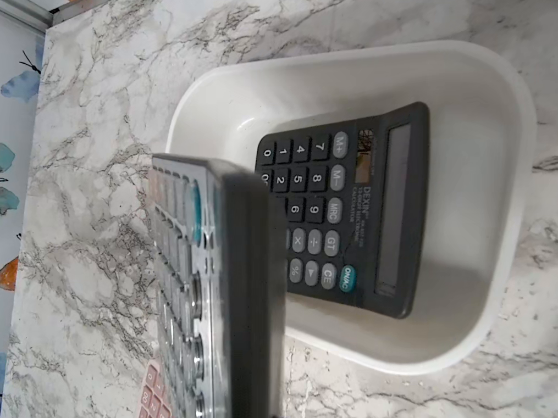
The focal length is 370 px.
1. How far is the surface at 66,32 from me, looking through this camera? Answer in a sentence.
By my estimate, the surface at 66,32 is 20.8 inches from the camera.
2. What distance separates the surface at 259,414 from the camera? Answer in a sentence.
Along the camera's viewing axis, the surface at 259,414 is 2.6 inches out.
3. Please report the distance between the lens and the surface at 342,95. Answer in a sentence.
The camera sees the surface at 342,95 at a depth of 10.8 inches.
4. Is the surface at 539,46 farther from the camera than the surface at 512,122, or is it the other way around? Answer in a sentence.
Of the surface at 539,46 and the surface at 512,122, the camera is farther from the surface at 539,46.
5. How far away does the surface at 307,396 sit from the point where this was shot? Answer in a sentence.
The estimated depth of the surface at 307,396 from the camera is 11.0 inches.
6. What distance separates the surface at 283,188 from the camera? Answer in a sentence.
From the lens, the surface at 283,188 is about 11.3 inches away.
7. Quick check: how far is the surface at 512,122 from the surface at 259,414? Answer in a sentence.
In the real scene, the surface at 512,122 and the surface at 259,414 are separated by 7.3 inches, point to point.
